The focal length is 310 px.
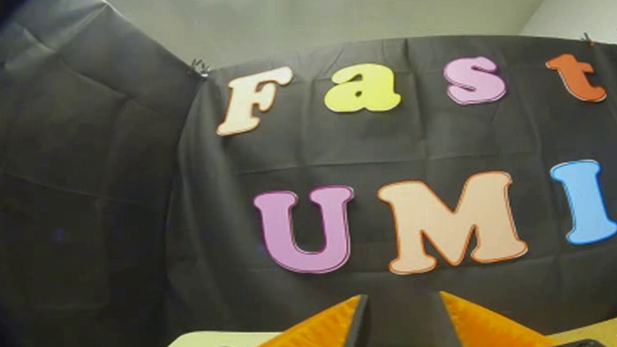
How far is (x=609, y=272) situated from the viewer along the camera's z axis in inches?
16.00

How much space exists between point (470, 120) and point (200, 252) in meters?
0.959

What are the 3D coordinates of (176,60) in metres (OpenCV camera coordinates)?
(-0.568, -0.496, 1.043)

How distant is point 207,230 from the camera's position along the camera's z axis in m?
0.926

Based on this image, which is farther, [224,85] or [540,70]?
[224,85]

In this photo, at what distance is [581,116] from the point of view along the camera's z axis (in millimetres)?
542

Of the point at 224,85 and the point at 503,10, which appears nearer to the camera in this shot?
the point at 224,85

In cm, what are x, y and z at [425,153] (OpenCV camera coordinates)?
(30.3, -6.2, 73.0)

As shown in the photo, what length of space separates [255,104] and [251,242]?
528 mm

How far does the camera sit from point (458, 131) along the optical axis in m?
0.714

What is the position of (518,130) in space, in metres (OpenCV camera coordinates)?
(0.544, -0.136, 0.630)

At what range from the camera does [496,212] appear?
59.6 cm

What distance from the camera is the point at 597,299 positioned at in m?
0.403

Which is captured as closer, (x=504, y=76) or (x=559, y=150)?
(x=559, y=150)

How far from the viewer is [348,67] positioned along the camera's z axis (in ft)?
3.130

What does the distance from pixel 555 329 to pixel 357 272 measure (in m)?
0.557

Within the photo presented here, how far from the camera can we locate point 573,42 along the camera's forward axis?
610mm

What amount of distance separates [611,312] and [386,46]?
1204 mm

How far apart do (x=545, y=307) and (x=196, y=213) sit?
108.2 centimetres

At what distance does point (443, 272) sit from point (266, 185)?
558 millimetres

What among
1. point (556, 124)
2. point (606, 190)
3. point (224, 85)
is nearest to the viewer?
point (606, 190)

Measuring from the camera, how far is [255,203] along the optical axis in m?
0.867

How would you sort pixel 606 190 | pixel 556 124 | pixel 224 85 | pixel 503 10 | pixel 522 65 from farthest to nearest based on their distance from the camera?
pixel 503 10
pixel 224 85
pixel 522 65
pixel 556 124
pixel 606 190
